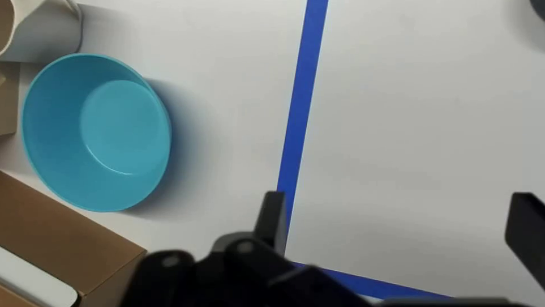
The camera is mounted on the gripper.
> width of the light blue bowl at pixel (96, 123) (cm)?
16.6cm
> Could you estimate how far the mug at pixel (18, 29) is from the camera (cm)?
40.8cm
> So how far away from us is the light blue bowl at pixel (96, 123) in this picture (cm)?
50.8cm
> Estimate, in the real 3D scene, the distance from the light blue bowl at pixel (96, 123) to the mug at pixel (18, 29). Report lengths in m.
0.132m
